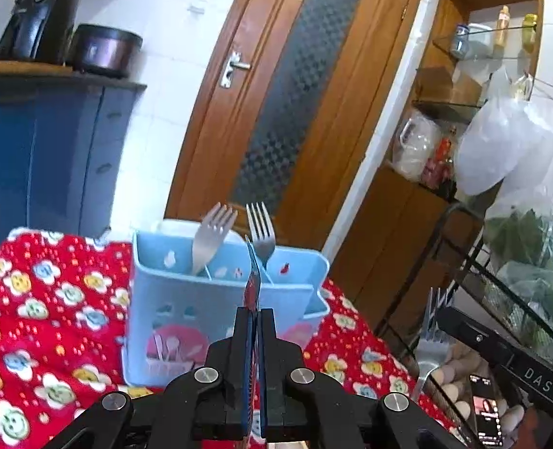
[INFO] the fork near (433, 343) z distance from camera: 20.1 cm.
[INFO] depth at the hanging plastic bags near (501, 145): 56.9 cm.
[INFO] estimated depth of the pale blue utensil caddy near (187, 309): 20.7 cm.
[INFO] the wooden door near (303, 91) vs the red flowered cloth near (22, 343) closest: The red flowered cloth.
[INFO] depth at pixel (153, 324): 20.2 cm.
